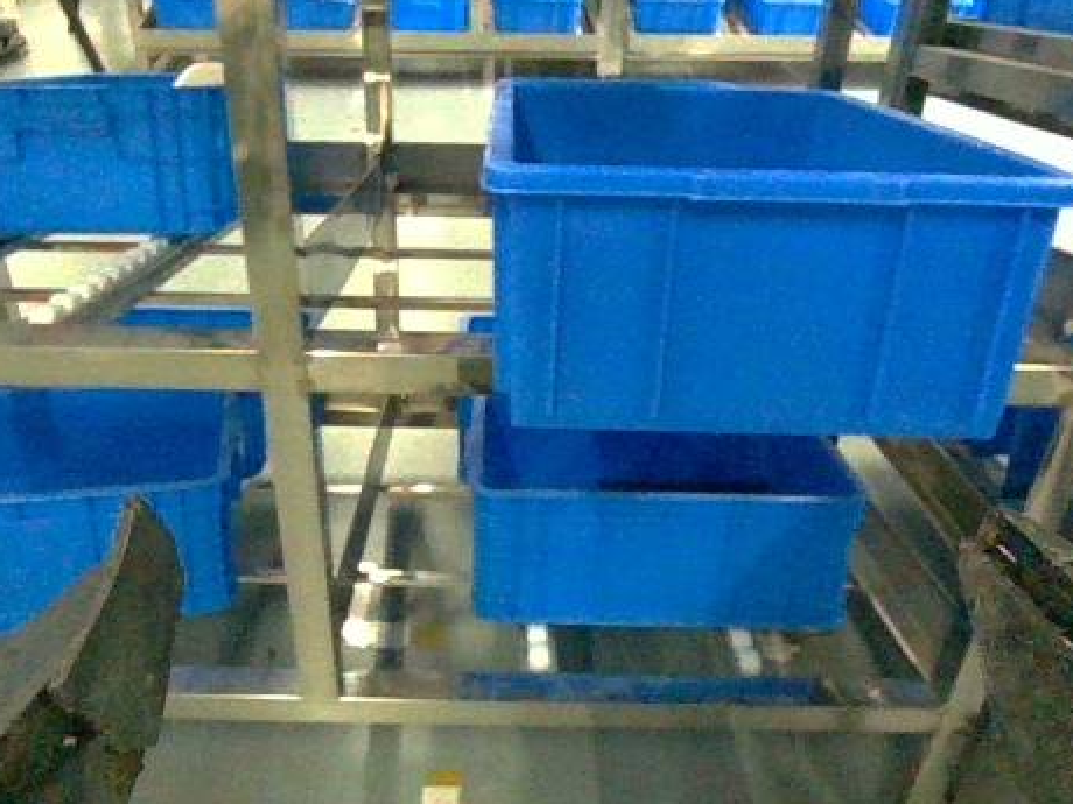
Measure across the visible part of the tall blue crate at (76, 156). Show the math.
Actual size ≈ 16.2 cm
Edges: (76, 78), (76, 231)
Apparent size = 231 - 78 = 153 px
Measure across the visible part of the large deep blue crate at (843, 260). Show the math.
Actual size ≈ 33.3 cm
Edges: (495, 250), (1040, 266)
Apparent size = √((1040 - 495)² + (266 - 250)²) = 545 px
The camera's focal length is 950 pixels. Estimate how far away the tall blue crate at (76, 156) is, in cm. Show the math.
Depth = focal length × actual size / apparent size = 950 × 16.2 / 153 = 100.6 cm
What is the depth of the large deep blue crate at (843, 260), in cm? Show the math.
Depth = focal length × actual size / apparent size = 950 × 33.3 / 545 = 58.0 cm
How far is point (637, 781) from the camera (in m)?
1.184
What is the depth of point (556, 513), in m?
1.006
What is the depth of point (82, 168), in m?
1.004
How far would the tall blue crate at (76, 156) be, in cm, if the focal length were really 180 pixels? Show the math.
Depth = focal length × actual size / apparent size = 180 × 16.2 / 153 = 19.1 cm
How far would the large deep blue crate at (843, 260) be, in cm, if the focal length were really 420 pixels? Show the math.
Depth = focal length × actual size / apparent size = 420 × 33.3 / 545 = 25.7 cm
